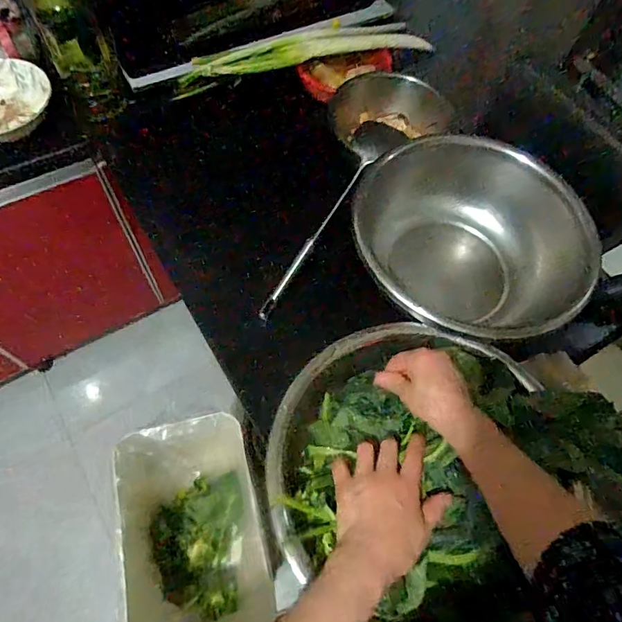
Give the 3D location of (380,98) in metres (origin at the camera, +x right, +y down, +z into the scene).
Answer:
(0.122, -0.373, 0.813)

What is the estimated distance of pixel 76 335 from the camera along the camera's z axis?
1.287 m

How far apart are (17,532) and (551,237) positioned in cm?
141.3

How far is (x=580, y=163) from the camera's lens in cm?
78.8

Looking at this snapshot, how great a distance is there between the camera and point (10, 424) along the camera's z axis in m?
1.218

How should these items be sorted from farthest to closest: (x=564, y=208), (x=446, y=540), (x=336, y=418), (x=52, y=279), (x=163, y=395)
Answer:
1. (x=163, y=395)
2. (x=52, y=279)
3. (x=564, y=208)
4. (x=336, y=418)
5. (x=446, y=540)

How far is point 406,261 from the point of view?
2.440 ft

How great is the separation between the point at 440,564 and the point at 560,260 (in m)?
0.433

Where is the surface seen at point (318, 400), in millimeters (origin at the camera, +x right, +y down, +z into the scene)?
(9, 107, 558)

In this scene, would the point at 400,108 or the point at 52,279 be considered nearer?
the point at 400,108

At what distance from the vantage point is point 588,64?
67.2cm

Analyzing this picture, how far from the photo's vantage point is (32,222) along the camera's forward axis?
3.736ft

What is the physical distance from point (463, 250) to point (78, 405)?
1100mm

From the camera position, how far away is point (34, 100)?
31.73 inches

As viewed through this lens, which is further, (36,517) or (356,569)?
(36,517)

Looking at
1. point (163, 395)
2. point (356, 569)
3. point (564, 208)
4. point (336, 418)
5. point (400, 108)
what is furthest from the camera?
point (163, 395)

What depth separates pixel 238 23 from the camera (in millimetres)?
798

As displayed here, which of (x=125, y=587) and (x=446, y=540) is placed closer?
(x=446, y=540)

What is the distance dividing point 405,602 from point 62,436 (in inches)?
44.66

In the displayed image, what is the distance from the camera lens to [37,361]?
4.067 feet

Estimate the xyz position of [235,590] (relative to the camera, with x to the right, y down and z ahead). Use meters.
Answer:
(-0.115, 0.423, 0.704)

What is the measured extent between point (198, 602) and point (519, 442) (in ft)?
1.712

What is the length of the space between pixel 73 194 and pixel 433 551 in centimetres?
115.7
